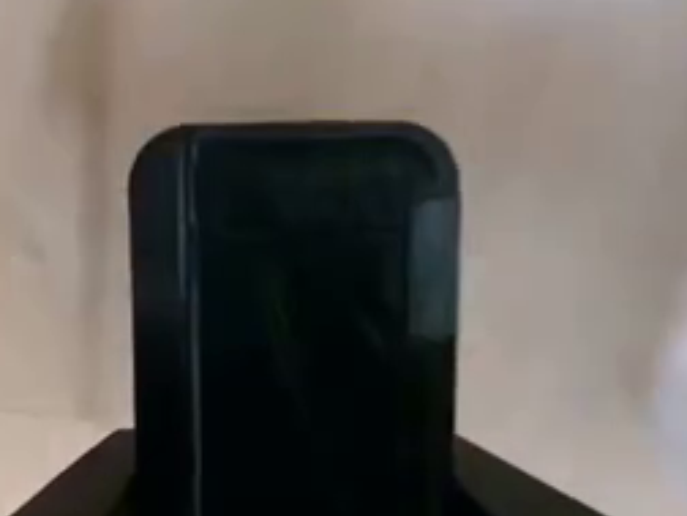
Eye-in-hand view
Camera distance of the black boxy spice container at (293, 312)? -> The black boxy spice container at (293, 312) has a depth from the camera of 8.3 centimeters.
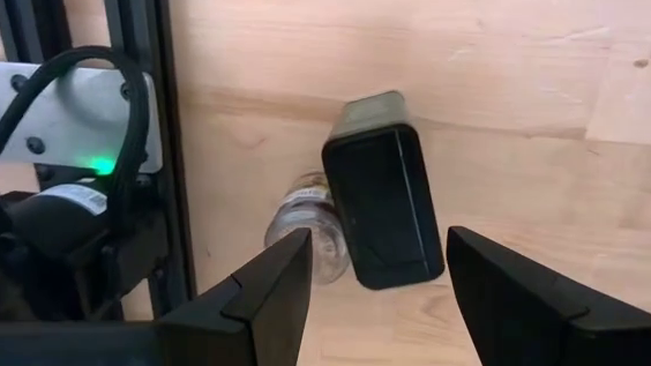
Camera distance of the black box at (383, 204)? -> The black box at (383, 204) has a depth from the camera of 12.3 centimeters.
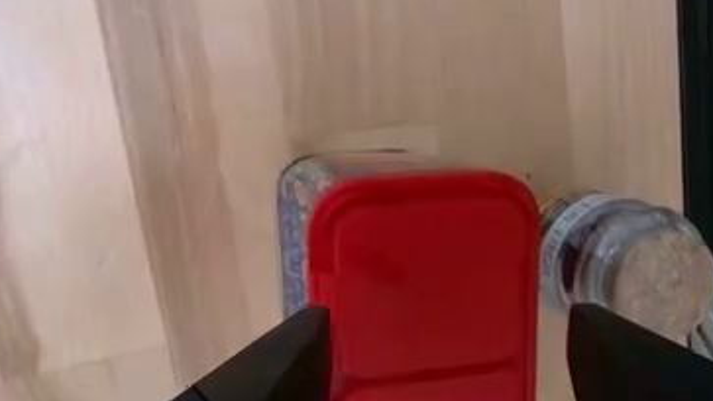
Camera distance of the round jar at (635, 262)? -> The round jar at (635, 262) has a depth from the camera of 15.8 centimeters.
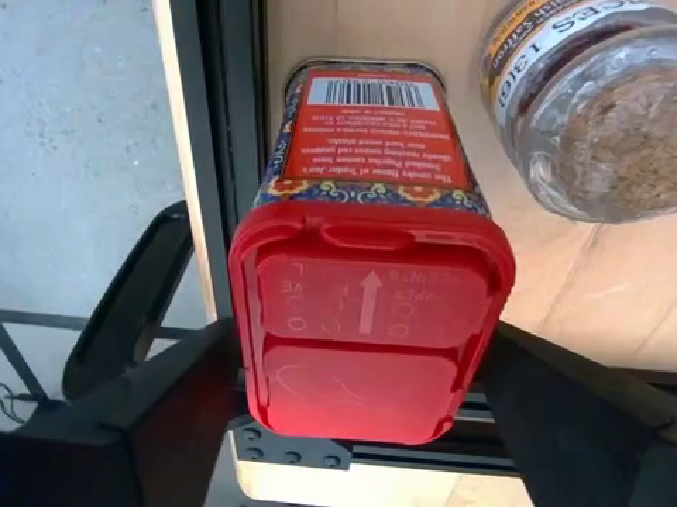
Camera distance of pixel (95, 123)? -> Pixel (95, 123) has a depth from the camera of 108.4 centimeters.
